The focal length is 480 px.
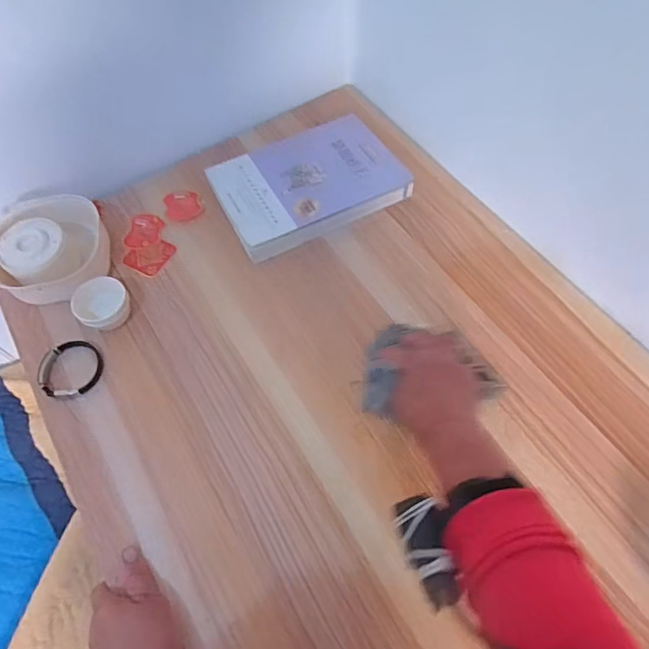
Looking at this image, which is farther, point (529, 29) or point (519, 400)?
point (529, 29)

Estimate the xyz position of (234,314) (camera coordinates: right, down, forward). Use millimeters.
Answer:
(-109, -12, 583)

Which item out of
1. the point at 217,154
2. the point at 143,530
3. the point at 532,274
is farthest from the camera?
the point at 217,154

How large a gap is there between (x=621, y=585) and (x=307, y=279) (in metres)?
0.443

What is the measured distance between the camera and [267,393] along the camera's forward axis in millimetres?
533

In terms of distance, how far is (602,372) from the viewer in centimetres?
52.8

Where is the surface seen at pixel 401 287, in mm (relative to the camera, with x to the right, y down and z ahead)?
(95, -45, 595)

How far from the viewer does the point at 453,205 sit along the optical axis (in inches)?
25.75

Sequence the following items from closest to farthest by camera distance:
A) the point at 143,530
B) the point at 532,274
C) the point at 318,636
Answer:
the point at 318,636, the point at 143,530, the point at 532,274

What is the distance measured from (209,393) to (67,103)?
458 millimetres

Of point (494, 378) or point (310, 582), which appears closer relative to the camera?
point (310, 582)

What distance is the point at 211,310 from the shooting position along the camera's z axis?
1.932ft

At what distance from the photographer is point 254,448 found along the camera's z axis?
507 millimetres

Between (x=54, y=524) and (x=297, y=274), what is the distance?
0.540 m

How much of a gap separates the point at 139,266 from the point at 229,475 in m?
0.301

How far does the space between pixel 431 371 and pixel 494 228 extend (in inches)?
10.79

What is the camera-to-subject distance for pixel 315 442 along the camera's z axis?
0.507 meters

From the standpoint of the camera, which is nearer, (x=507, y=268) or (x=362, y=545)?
(x=362, y=545)

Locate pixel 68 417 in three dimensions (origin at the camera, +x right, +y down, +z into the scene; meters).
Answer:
(-0.282, 0.102, 0.530)

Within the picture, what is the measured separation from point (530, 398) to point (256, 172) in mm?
457

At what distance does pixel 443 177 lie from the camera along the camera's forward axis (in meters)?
0.680

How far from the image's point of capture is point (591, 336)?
54.9 cm

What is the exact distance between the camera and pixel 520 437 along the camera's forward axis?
497 millimetres
